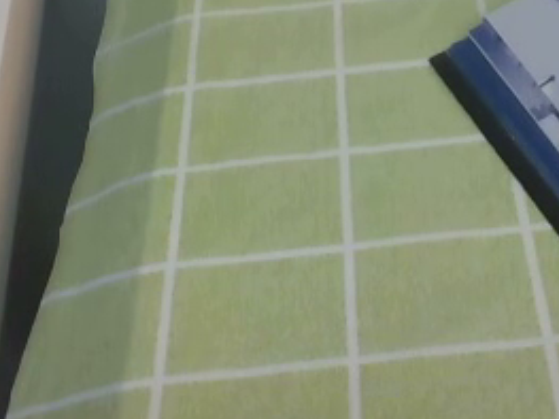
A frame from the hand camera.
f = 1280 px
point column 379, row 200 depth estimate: 39.8 centimetres
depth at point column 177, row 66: 47.1 centimetres
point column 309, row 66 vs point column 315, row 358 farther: point column 309, row 66
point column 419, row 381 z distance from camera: 33.2 centimetres
